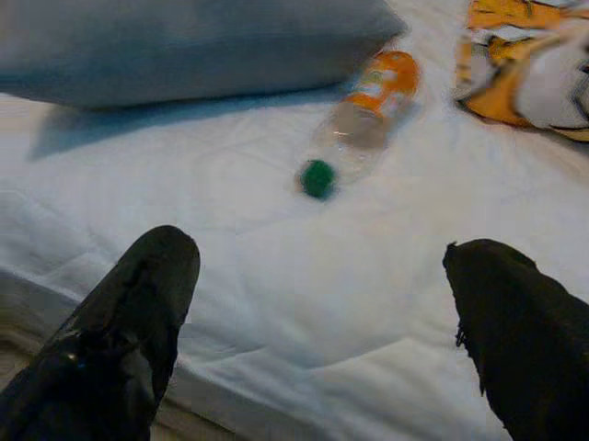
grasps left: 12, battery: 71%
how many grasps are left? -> 12 grasps
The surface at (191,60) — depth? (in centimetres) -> ~37.4 centimeters
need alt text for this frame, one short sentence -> Two dark gripper fingers reach over a white sheet with a plastic bottle and a blue-grey pillow on it.
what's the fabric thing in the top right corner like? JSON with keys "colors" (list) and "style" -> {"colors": ["orange", "white", "black"], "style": "cartoon-like print"}
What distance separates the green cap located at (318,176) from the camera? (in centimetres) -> ~31.5 centimeters
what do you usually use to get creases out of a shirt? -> An iron
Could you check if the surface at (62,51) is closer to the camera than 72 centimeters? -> yes
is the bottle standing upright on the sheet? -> No, it's lying on its side.
